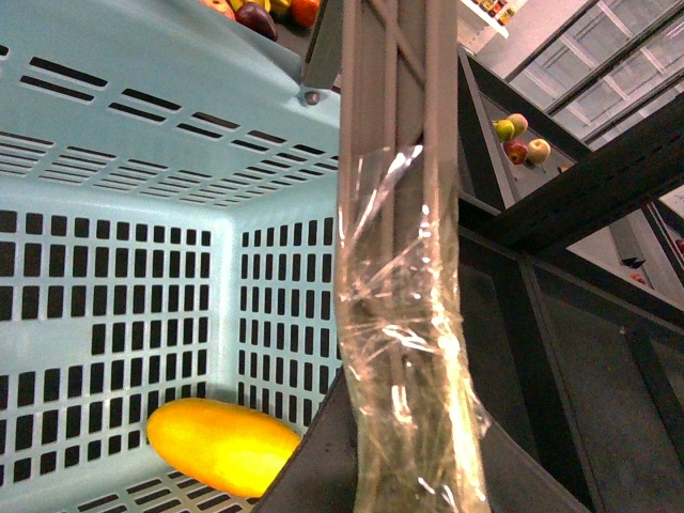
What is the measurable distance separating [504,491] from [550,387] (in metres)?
0.802

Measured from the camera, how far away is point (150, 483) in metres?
0.286

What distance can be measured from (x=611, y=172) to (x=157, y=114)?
0.766 m

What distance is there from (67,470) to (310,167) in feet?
0.806

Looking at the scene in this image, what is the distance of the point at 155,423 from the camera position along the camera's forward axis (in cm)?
29.4

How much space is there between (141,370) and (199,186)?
14.2cm

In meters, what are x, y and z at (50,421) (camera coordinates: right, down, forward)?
(-0.186, 0.102, 0.269)

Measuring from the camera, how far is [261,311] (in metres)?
0.334

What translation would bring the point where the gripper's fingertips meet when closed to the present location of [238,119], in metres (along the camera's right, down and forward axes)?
(-0.053, -0.077, 0.073)

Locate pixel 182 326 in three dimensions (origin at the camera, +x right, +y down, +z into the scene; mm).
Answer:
(-124, 50, 331)

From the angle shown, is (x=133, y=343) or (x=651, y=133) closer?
(x=133, y=343)

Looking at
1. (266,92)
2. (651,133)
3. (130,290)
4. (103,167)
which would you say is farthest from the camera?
(651,133)

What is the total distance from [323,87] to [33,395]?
263 mm

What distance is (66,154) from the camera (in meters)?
0.207

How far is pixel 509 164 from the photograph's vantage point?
4.785ft

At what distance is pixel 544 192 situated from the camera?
840 mm

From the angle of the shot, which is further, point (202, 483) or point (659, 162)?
point (659, 162)

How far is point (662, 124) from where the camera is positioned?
63.2 centimetres

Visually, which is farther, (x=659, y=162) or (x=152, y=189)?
(x=659, y=162)

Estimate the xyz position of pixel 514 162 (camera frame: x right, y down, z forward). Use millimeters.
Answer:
(611, -351, 1500)

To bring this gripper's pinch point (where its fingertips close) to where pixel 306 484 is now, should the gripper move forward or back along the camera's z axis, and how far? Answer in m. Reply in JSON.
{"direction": "back", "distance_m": 0.041}

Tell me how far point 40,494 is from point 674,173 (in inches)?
34.71

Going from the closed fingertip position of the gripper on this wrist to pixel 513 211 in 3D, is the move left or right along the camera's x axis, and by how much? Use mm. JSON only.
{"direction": "right", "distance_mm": 357}

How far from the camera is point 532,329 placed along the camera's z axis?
813 millimetres

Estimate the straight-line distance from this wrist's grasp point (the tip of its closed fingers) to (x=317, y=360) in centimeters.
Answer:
18.8

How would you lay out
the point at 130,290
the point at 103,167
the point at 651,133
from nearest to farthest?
the point at 103,167, the point at 130,290, the point at 651,133

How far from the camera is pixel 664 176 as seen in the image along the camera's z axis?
690 millimetres
